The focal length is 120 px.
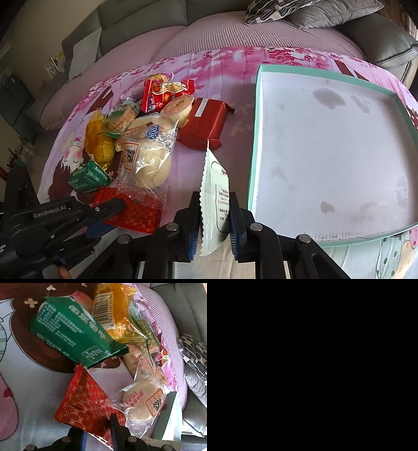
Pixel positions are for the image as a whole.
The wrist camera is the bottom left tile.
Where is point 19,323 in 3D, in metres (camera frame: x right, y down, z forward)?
(-0.070, -0.041, 0.079)

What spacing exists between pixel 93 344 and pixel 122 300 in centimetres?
6.8

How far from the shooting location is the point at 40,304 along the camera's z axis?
96mm

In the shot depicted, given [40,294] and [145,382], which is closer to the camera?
[40,294]

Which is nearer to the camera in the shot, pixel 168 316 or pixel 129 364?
pixel 129 364

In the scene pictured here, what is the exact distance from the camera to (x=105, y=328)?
0.112 metres

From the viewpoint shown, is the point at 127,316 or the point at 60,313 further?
the point at 127,316

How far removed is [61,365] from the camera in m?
0.103

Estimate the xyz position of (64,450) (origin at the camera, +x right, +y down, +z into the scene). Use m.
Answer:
(-0.025, 0.053, 0.060)

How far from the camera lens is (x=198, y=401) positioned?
565mm

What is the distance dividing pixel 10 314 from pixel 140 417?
0.541 ft

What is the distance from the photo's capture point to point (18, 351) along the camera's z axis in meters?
0.077

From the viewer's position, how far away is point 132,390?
0.126 m

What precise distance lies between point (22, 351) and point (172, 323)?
72.3 cm

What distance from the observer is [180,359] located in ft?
1.644

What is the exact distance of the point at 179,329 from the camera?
0.773 m

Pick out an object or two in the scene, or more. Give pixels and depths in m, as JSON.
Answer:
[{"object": "yellow packet", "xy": [115, 310], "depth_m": 0.109}, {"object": "cartoon-print bedsheet", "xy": [1, 437], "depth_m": 0.052}, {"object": "green packet", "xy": [70, 331], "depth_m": 0.077}]

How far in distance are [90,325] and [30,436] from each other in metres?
0.097
